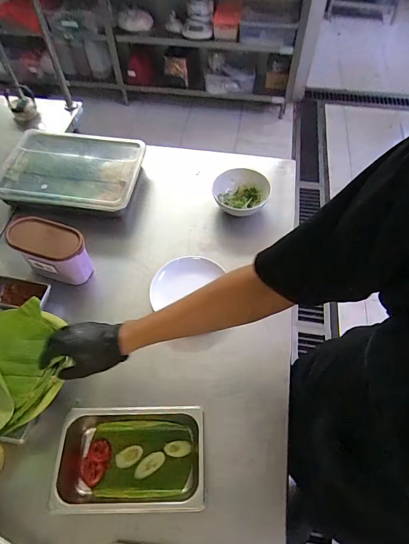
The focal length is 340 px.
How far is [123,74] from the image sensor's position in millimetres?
2394

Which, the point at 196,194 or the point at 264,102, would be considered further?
the point at 264,102

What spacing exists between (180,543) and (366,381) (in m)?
0.438

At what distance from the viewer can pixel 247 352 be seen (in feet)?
2.434

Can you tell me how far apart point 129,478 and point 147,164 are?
2.835 ft

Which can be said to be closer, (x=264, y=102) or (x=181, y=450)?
(x=181, y=450)

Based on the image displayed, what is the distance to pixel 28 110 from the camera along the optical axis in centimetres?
122.2

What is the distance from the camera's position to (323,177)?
2119 millimetres

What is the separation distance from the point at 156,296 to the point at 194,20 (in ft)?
6.652

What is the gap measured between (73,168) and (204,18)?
1555mm

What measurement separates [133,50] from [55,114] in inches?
50.48

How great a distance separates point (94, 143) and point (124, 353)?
754 millimetres

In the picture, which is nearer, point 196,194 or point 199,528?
point 199,528

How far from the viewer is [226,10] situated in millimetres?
1792

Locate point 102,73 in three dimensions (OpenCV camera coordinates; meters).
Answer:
(-0.708, -1.382, 2.375)

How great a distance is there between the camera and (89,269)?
870 millimetres

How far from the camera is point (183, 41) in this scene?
2.156 m

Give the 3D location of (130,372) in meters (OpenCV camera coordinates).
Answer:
(-0.157, 0.213, 0.727)

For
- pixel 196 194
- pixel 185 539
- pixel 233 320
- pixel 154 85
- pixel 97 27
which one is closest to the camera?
pixel 233 320

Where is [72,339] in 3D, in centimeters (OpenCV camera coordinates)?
(-21.2, 10.9, 54.8)

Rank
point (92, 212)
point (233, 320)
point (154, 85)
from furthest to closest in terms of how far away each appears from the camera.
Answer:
point (154, 85) → point (92, 212) → point (233, 320)

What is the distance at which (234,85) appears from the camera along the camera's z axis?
2.332m

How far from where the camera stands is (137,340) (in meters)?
0.528
